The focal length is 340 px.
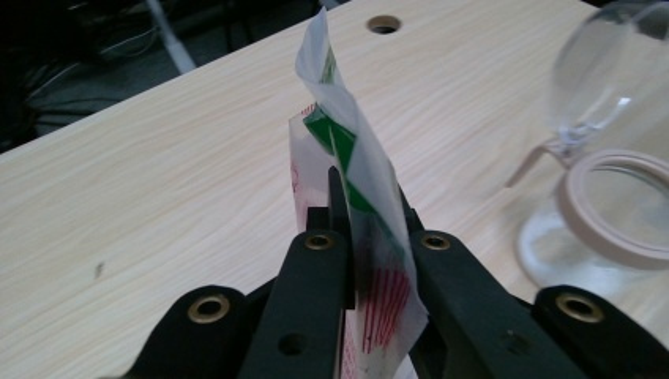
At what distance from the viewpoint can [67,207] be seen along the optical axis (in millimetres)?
346

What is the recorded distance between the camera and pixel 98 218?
1.101 ft

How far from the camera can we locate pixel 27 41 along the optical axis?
1.360 m

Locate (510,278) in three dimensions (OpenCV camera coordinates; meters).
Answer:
(0.144, 0.073, 0.278)

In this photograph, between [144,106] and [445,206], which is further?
[144,106]

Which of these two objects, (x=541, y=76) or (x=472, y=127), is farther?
(x=541, y=76)

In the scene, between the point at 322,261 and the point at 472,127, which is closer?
the point at 322,261

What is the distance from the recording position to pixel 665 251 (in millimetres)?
191

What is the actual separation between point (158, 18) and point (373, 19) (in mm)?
1290

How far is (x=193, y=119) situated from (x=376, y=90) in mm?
221

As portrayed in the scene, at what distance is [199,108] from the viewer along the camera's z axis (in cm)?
41.7

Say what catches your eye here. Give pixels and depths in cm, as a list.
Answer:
- pouch (358,206): 8.2 cm

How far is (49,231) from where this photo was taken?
33.2 centimetres

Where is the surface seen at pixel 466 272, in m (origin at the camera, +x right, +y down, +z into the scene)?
(0.026, 0.016, 0.067)

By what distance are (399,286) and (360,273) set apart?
1.5 cm

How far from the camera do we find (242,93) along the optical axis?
0.425 meters

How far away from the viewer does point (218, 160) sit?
1.206 ft

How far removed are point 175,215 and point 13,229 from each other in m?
0.163
